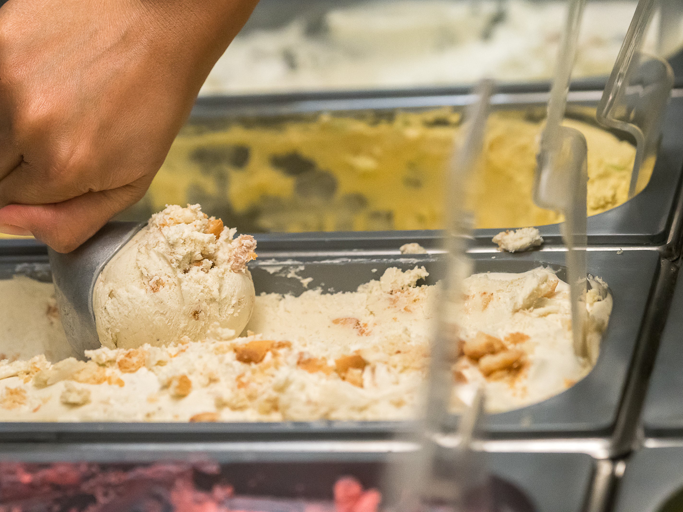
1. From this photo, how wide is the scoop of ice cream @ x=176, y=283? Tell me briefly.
6.1 cm, roughly.
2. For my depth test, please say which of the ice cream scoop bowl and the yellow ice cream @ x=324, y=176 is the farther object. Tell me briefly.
The yellow ice cream, it's more distant.
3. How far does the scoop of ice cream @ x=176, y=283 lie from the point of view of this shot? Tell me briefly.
The scoop of ice cream @ x=176, y=283 sits about 42.2 cm away.
